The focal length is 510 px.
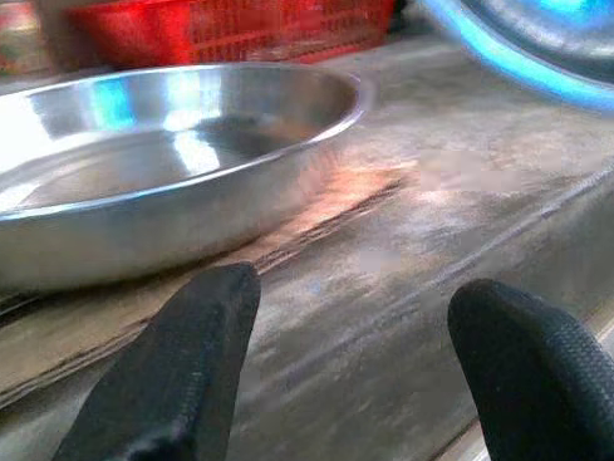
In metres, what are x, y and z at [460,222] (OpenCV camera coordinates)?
(0.055, -0.003, 0.181)

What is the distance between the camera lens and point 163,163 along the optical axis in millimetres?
242

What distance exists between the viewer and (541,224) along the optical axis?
0.178m

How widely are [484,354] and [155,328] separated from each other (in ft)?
0.182

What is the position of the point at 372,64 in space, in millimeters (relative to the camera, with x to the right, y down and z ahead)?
(62, -157, 482)

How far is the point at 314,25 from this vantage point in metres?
0.493

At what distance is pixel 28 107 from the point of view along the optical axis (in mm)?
240

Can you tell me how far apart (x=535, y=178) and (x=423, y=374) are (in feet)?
0.332

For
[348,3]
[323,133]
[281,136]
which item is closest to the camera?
[323,133]

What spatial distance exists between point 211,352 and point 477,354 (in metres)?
0.050

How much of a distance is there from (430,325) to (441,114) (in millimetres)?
195

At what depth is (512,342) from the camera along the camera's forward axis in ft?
0.255

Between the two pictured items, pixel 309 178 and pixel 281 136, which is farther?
pixel 281 136

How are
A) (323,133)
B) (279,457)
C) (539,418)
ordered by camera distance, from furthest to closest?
(323,133), (279,457), (539,418)

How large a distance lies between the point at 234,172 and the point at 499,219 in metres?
0.102

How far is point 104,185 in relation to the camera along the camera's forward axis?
22.8 centimetres

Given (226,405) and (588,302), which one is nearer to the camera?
(226,405)

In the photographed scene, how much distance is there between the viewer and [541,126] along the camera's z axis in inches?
10.52

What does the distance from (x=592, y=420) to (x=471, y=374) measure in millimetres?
37

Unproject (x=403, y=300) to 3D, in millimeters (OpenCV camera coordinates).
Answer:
(28, 20, 147)

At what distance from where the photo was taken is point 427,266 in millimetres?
158

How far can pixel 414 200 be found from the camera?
0.201 m

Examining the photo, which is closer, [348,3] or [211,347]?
[211,347]
